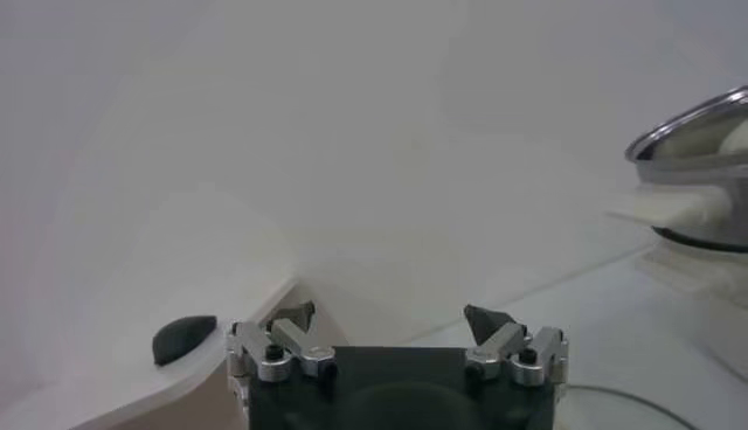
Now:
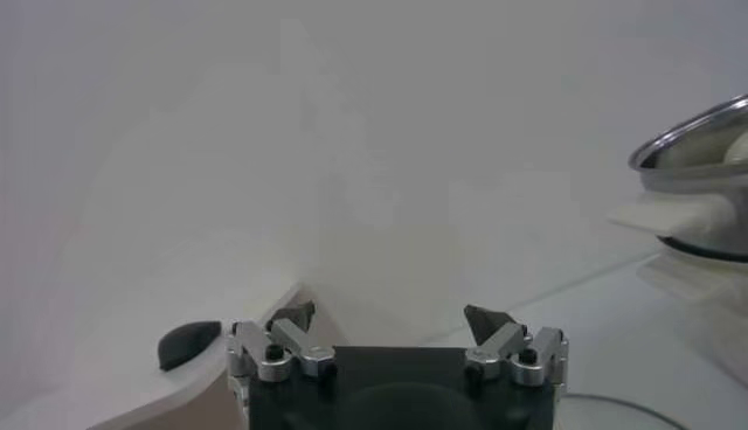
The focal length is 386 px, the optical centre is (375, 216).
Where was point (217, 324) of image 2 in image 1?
[213, 318]
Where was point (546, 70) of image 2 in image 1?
[542, 63]
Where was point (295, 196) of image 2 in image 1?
[290, 191]
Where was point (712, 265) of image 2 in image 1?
[708, 256]
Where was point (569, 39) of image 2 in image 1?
[566, 31]
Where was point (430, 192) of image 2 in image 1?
[426, 186]
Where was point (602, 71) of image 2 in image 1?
[598, 64]
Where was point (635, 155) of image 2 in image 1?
[631, 148]
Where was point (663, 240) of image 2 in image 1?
[659, 231]
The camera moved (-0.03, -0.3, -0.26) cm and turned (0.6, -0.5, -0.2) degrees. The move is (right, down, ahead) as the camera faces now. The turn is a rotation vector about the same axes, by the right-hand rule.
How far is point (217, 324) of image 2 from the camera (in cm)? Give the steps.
In image 1: (213, 318)
Lens distortion: small
Without the rotation = (213, 318) rotated by (-0.6, 0.5, 0.2) degrees = (216, 321)
Parallax in y = 321 − 324 = -3 px, too small to triangulate
Depth ≈ 57.3 cm
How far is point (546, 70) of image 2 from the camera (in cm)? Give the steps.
In image 1: (542, 63)
Lens distortion: small
Without the rotation = (542, 63) rotated by (-0.6, 0.5, 0.2) degrees = (546, 68)
Parallax in y = 68 − 70 = -2 px, too small to triangulate
Depth ≈ 59.5 cm
